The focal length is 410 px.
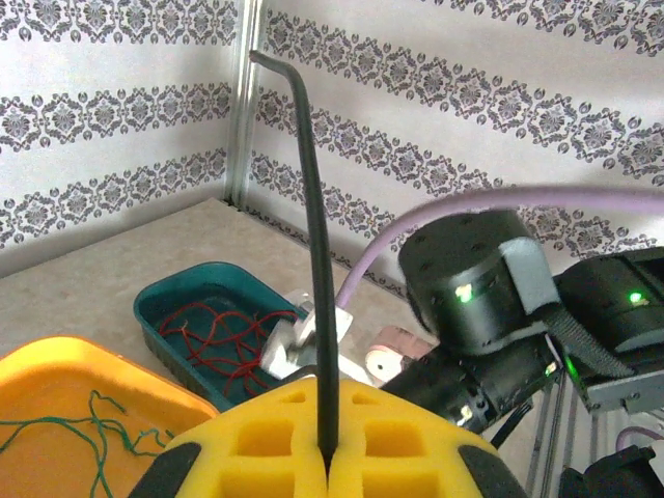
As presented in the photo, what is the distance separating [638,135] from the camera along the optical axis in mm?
508

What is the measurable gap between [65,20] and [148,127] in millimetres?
191

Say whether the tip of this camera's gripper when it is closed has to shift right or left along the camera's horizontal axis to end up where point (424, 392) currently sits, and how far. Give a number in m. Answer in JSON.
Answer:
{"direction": "right", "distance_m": 0.058}

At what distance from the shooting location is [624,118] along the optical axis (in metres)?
0.510

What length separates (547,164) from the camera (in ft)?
1.892

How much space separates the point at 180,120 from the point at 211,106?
3.00 inches

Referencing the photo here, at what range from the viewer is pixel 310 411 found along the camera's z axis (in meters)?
0.075

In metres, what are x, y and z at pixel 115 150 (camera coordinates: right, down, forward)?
(-0.336, -0.163, 0.651)

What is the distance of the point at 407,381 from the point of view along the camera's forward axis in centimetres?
25.2

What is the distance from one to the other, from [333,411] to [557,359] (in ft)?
0.735

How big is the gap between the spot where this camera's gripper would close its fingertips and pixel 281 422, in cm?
2.3

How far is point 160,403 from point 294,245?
41.7 cm

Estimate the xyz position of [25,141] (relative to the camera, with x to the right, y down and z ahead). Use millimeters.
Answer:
(-397, -147, 535)

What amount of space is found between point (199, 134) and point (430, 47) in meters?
0.443

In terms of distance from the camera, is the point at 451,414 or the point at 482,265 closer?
the point at 482,265

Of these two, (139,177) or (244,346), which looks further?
(139,177)

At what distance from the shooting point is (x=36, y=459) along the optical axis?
1.266 feet

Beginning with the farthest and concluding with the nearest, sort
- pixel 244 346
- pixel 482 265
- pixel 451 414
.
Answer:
pixel 244 346
pixel 451 414
pixel 482 265

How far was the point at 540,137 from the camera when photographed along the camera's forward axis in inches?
22.41

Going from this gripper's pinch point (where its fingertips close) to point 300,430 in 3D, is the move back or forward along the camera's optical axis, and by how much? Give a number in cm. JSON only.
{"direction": "back", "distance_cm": 2.4}

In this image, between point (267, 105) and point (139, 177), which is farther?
point (267, 105)

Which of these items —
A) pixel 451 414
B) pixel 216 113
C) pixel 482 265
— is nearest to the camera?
pixel 482 265

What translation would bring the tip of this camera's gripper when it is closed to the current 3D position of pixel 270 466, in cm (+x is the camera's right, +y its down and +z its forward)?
(-0.9, -0.3, -3.4)

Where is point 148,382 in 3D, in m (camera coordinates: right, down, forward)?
(-0.182, 0.134, 0.419)

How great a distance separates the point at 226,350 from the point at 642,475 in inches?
17.62

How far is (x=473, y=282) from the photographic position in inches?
7.95

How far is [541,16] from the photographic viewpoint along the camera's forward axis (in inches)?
20.36
